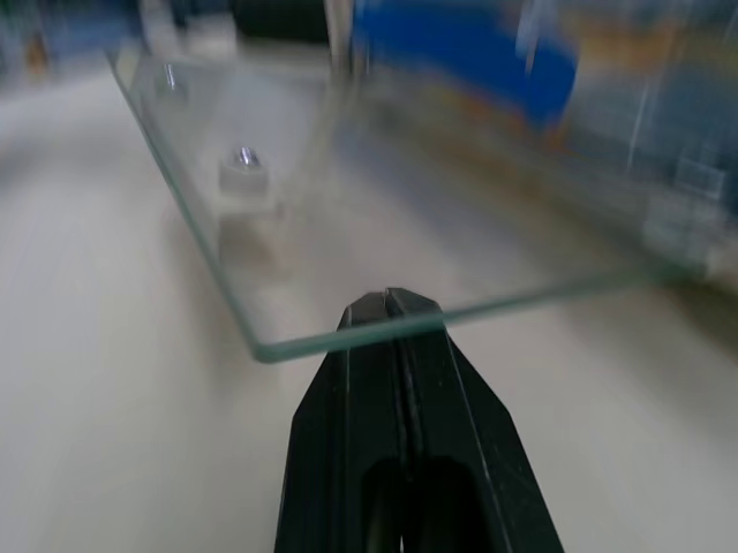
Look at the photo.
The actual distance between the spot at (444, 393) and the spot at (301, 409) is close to 21 mm.
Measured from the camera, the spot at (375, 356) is 70 mm away.
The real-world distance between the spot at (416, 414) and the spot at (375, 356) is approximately 12 mm.
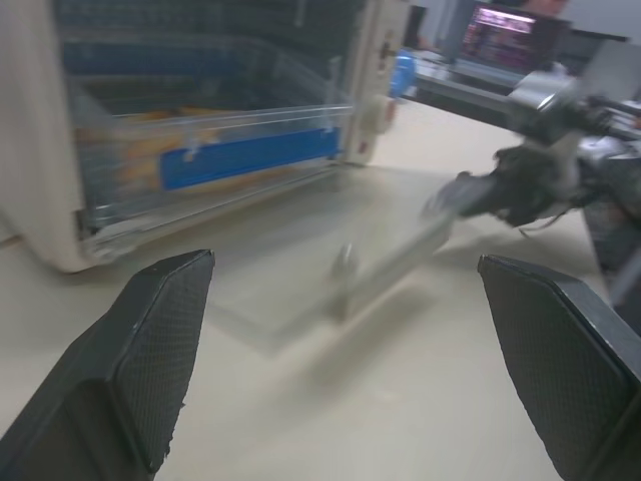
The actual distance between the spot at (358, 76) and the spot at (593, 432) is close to 349 mm.
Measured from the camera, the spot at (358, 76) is 360 mm away.
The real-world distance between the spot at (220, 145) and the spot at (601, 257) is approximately 357 mm.
